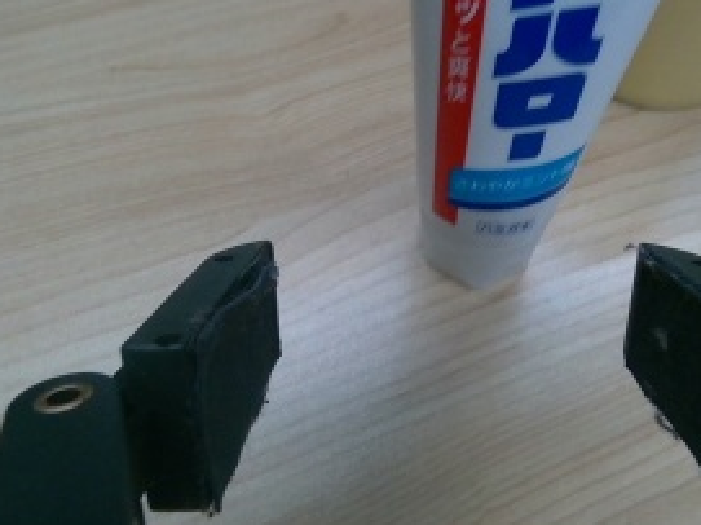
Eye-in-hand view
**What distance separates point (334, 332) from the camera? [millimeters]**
Looks like 166 millimeters.

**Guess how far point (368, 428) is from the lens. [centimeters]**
Approximately 15.2 centimeters.

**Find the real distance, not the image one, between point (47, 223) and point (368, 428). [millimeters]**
My estimate is 125 millimeters.

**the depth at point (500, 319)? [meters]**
0.165 meters or so.

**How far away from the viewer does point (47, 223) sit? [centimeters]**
It's 19.2 centimeters away.

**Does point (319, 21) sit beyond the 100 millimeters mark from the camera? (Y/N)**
Y

